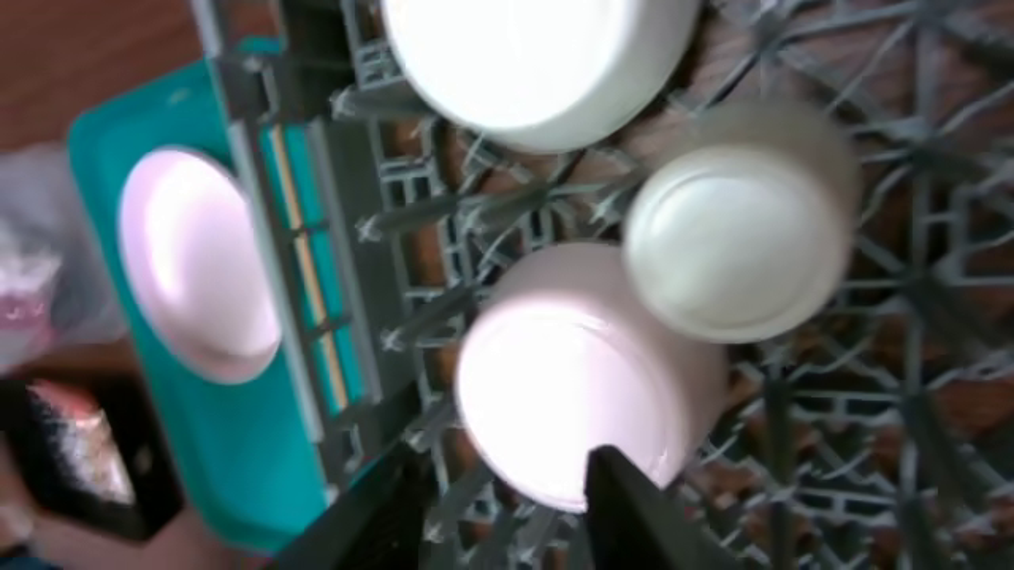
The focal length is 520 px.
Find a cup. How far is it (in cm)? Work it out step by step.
Location: (737, 238)
Edges: (664, 161), (837, 284)
Size in pixels = √((837 - 664)² + (284 - 161)²) = 212 px
Physical size ≈ 5.4 cm
Depth = focal length · physical size / size in pixels = 520 · 5.4 / 212 = 13.2 cm
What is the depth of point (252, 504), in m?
0.49
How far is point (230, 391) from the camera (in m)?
0.46
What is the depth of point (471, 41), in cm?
17.5
